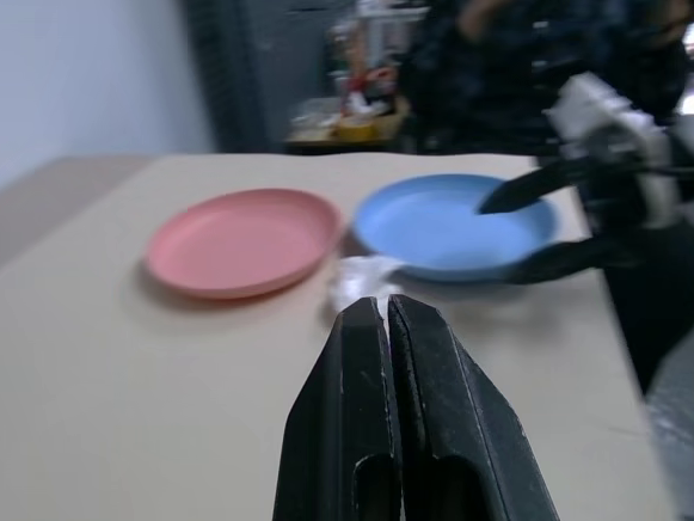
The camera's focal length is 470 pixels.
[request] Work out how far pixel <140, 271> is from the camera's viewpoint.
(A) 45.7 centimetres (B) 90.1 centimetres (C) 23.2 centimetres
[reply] (A)
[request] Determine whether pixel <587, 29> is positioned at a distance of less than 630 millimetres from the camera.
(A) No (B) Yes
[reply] (A)
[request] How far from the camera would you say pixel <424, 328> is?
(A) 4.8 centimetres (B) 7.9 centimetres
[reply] (B)
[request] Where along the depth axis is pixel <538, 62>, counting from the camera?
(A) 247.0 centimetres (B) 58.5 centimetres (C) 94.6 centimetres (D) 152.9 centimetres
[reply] (C)
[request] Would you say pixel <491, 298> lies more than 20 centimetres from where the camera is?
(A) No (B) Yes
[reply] (B)
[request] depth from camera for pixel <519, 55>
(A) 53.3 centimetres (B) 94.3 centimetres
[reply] (B)
